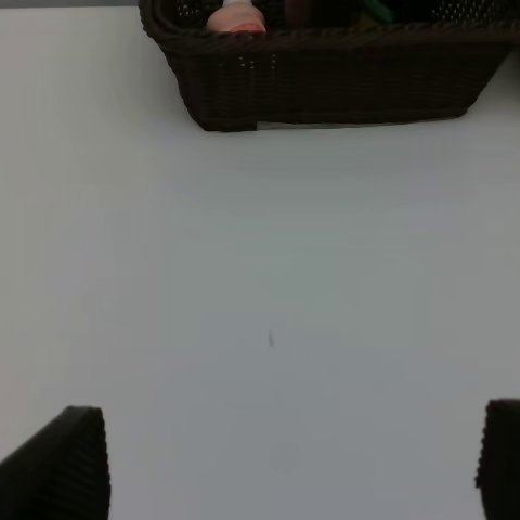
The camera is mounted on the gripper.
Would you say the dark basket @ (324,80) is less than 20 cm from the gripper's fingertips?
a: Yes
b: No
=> b: No
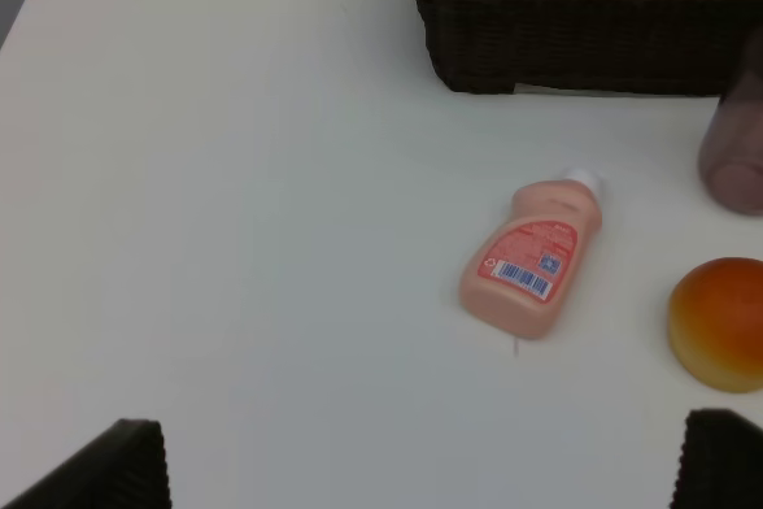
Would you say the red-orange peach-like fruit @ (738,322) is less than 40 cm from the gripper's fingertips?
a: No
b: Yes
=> b: Yes
